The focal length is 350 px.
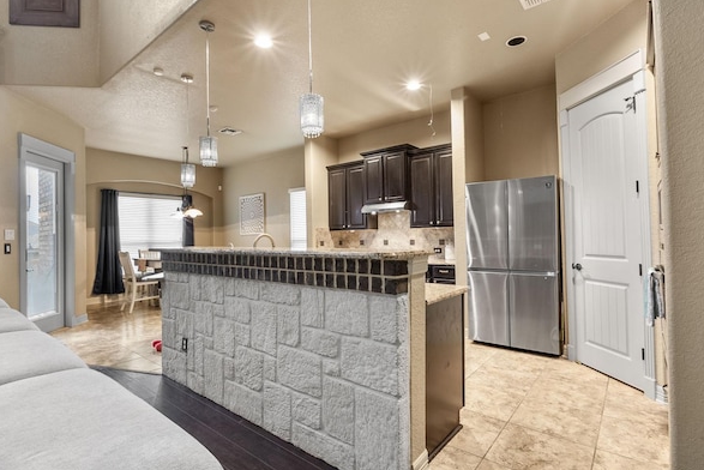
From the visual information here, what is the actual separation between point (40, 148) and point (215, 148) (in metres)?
3.09

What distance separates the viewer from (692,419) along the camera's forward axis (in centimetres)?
92

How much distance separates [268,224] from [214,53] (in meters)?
4.46

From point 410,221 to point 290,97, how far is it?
229 centimetres

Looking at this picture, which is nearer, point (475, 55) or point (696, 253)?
point (696, 253)

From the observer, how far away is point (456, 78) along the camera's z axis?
393 cm

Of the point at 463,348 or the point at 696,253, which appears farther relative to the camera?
the point at 463,348

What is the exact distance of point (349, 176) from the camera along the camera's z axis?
564cm

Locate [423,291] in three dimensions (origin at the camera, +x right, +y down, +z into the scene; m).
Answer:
(0.34, 0.27, 1.67)

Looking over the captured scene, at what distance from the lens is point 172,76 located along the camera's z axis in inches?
146

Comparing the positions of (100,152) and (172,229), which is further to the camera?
(172,229)

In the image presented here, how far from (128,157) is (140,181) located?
511 mm

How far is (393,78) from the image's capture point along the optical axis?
3.90 meters

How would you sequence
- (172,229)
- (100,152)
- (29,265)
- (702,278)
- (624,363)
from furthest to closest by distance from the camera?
1. (172,229)
2. (100,152)
3. (29,265)
4. (624,363)
5. (702,278)

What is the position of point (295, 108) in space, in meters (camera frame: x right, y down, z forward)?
(-0.77, -1.71, 4.73)

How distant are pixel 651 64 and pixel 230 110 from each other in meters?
4.45

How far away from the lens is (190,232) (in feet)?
25.9

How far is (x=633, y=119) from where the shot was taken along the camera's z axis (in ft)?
8.87

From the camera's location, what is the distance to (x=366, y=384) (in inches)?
63.8

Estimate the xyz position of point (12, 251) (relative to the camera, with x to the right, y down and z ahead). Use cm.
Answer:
(-385, 18, 396)

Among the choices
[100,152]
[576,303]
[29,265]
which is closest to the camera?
[576,303]

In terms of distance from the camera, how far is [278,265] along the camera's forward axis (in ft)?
6.57

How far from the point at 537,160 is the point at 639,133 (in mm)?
1591
